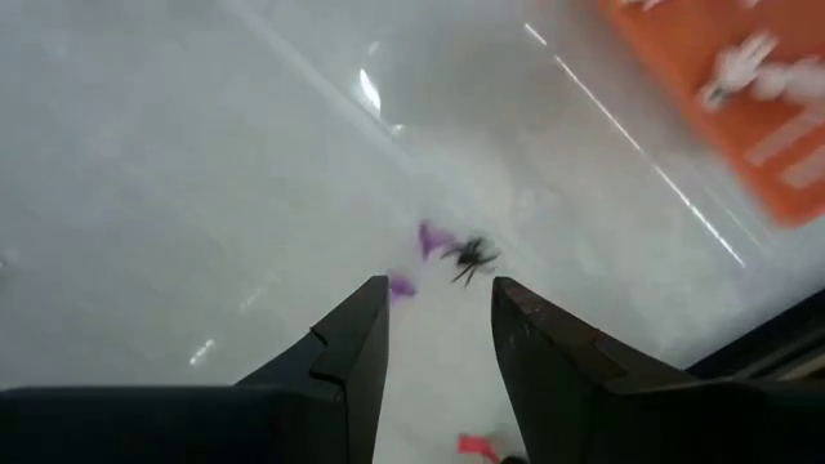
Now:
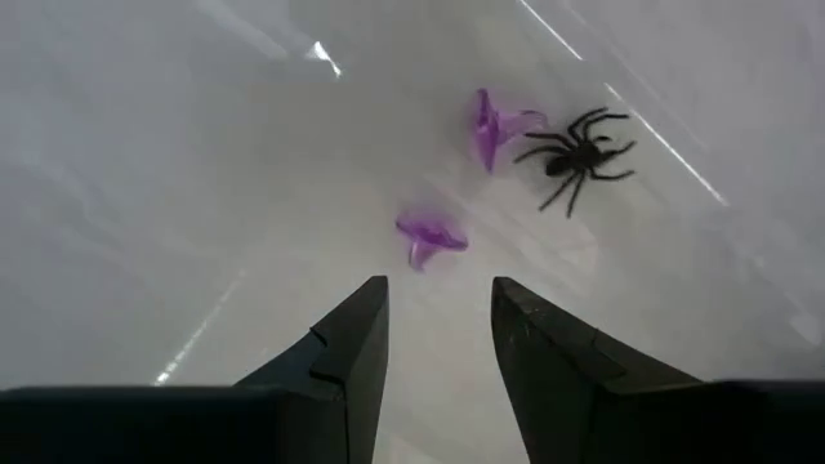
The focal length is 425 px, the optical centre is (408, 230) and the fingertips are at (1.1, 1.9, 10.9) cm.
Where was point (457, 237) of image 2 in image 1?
[412, 288]
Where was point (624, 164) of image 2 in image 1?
[494, 263]
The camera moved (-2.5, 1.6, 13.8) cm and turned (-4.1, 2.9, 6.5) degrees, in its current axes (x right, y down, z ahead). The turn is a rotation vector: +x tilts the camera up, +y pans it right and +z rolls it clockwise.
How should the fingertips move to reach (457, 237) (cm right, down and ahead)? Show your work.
Same point in image 1: (412, 288)
Lens distortion: small
With the camera's turn undone = (412, 288) rotated by (4.1, -2.9, -6.5) degrees = (395, 258)
Parallax in x = 395 - 457 = -62 px
Pixels from centre = 395 - 408 = -13 px
Depth = (focal length * move right - pixels from centre * move ahead) / parallax = (425 * (-2.5) - (-13) * 13.8) / (-62) = (-1062.5 - (-179.4)) / (-62) = -883.1 / (-62) = 14.2 cm
Right of the camera = (x - centre x) * depth / focal length = (457 - 408) * 14.2 / 425 = 1.6 cm
Down from the camera = (y - centre y) * depth / focal length = (237 - 230) * 14.2 / 425 = 0.2 cm
From the fingertips = (right, down, depth) - fingertips = (1.6, 0.2, 14.2) - (1.1, 1.9, 10.9) = (0.5, -1.7, 3.3) cm
Is that point where the fingertips would close? no
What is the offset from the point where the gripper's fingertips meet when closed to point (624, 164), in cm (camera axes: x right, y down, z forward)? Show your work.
Same point in image 1: (494, 263)
Lens distortion: small
With the camera's turn undone = (494, 263) rotated by (4.1, -2.9, -6.5) degrees = (473, 224)
Parallax in x = 473 - 624 = -151 px
Pixels from centre = 473 - 408 = 65 px
Depth = (focal length * move right - pixels from centre * move ahead) / parallax = (425 * (-2.5) - 65 * 13.8) / (-151) = (-1062.5 - 897) / (-151) = -1959.5 / (-151) = 13.0 cm
Right of the camera = (x - centre x) * depth / focal length = (624 - 408) * 13.0 / 425 = 6.6 cm
Down from the camera = (y - centre y) * depth / focal length = (164 - 230) * 13.0 / 425 = -2.0 cm
From the fingertips = (right, down, depth) - fingertips = (6.6, -2.0, 13.0) - (1.1, 1.9, 10.9) = (5.5, -3.9, 2.1) cm
Is that point where the fingertips would close? no
